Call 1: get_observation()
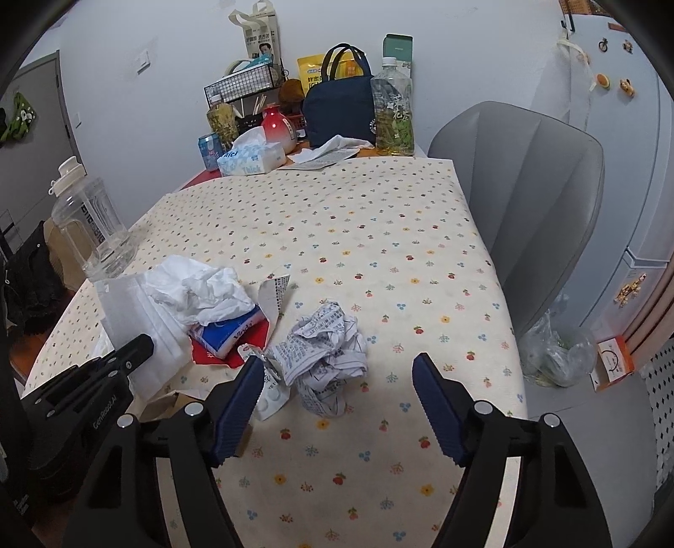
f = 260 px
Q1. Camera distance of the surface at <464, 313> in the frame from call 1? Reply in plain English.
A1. That's 8 inches.

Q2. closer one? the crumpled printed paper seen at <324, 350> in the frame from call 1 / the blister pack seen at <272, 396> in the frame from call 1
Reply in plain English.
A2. The crumpled printed paper, it seems.

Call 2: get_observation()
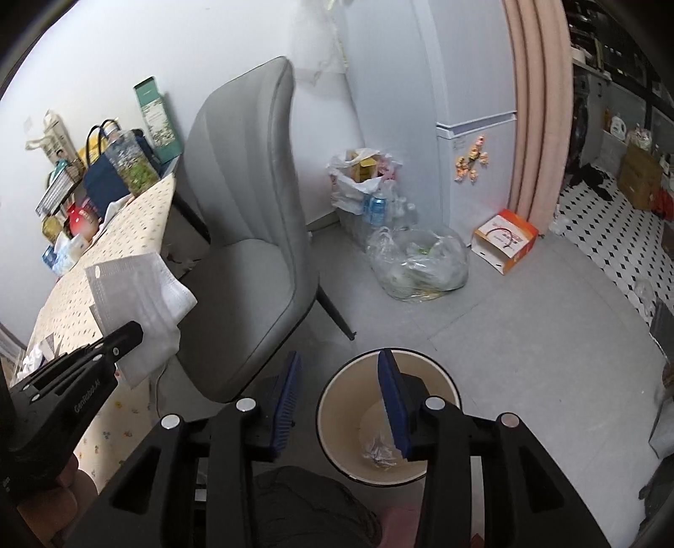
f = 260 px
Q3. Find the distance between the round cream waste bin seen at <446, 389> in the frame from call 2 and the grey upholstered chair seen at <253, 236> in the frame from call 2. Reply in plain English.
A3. They're about 25 inches apart.

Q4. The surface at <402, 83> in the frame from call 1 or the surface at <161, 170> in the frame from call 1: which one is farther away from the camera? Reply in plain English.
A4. The surface at <161, 170> in the frame from call 1.

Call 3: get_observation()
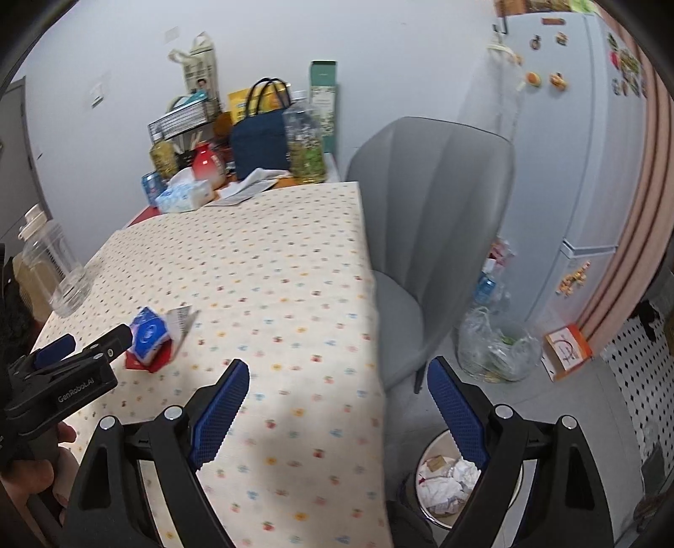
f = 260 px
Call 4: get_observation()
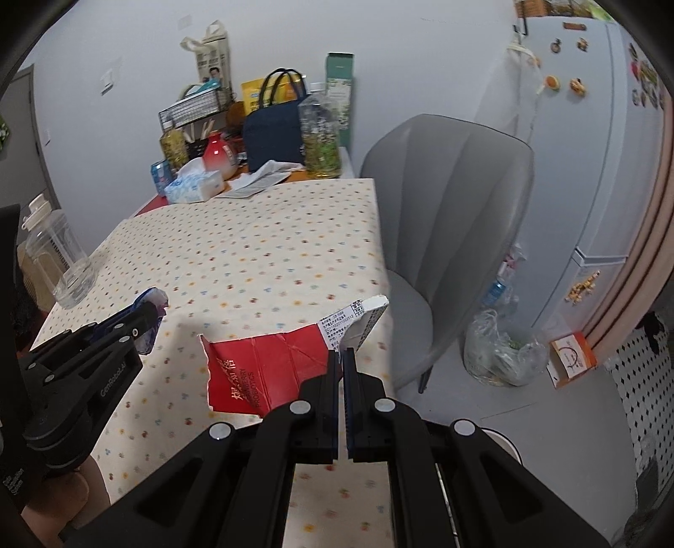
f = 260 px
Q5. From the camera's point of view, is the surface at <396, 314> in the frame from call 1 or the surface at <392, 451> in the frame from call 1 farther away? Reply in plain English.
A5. The surface at <396, 314> in the frame from call 1 sits farther back.

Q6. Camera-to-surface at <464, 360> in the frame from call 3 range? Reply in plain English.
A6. The depth is 37 inches.

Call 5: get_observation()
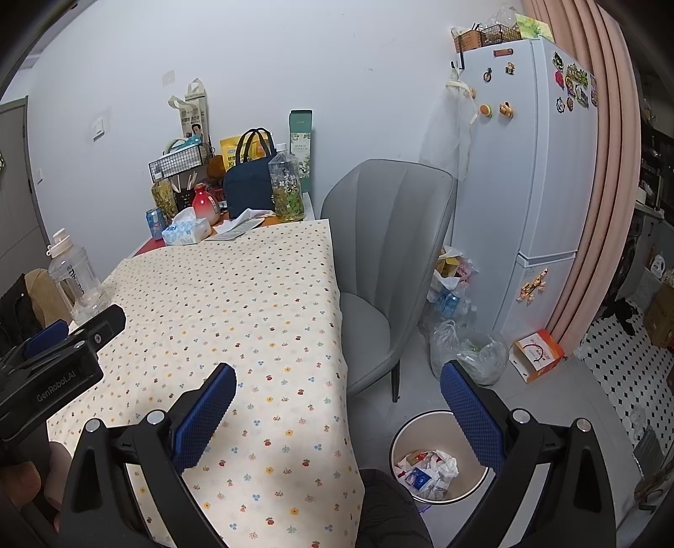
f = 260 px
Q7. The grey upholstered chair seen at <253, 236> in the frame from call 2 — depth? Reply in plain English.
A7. I'd estimate 29 inches.

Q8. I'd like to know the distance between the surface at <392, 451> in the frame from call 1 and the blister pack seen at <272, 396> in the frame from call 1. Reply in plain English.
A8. It comes to 4 inches.

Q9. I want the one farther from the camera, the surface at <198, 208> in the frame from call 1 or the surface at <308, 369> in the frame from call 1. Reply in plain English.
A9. The more distant is the surface at <198, 208> in the frame from call 1.

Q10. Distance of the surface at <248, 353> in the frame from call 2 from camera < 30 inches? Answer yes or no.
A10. Yes

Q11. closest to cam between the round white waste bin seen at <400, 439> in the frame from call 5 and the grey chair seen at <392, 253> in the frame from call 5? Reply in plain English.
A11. The round white waste bin.

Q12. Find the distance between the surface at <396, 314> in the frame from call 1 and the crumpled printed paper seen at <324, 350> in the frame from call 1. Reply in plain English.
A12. Roughly 4 inches.

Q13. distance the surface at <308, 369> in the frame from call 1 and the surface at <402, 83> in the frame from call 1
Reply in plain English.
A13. Around 21 inches, point to point.

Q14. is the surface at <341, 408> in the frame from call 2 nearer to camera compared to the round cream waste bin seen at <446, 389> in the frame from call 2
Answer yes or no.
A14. No

